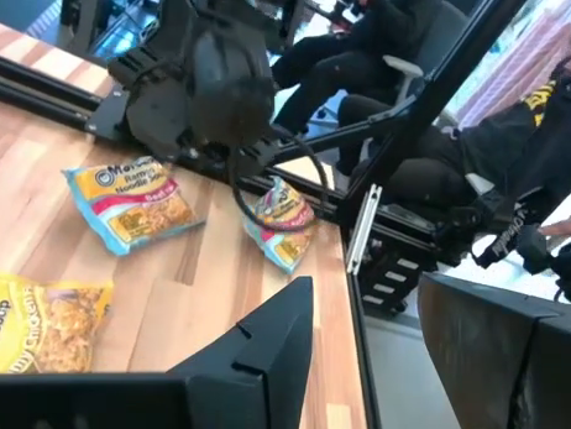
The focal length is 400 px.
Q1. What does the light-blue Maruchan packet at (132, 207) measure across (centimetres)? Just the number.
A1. 11.7

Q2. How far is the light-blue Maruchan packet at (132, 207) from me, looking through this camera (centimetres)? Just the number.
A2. 46.6

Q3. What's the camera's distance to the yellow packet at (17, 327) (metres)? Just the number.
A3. 0.331

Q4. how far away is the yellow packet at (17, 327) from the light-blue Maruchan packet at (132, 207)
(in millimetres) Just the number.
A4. 175

